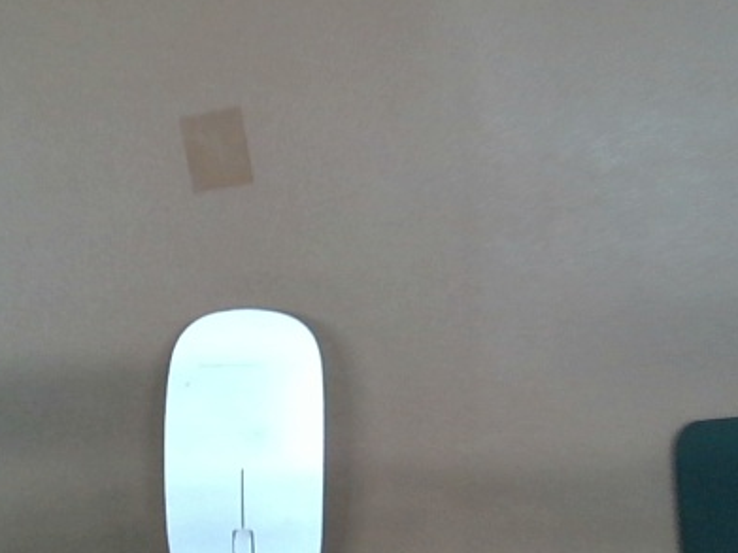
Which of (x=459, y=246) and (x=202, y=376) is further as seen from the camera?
(x=459, y=246)

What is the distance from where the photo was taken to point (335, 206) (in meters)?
0.282

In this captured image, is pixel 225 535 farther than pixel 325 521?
No

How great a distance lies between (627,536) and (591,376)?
6.5 cm

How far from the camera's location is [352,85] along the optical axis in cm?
28.2

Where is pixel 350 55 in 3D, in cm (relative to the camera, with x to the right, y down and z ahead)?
(-0.8, -8.4, 28.2)

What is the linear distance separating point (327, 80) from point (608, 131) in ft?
0.361

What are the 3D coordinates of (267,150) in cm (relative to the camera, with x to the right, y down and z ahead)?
(-3.9, -4.8, 28.0)

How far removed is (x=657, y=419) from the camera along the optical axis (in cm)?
28.9

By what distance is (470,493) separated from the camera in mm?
284

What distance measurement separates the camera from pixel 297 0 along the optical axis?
281mm

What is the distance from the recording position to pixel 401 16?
0.284 m

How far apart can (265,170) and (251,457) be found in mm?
108

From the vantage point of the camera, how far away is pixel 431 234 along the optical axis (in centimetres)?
28.4

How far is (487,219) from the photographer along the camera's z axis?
286mm

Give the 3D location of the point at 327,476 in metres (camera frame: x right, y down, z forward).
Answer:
(-0.016, 0.078, 0.282)

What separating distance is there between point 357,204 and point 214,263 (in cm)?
5.9

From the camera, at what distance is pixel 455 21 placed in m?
0.285

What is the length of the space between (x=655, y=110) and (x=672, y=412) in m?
0.117

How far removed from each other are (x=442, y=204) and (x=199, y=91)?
10.3cm

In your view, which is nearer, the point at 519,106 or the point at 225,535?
the point at 225,535
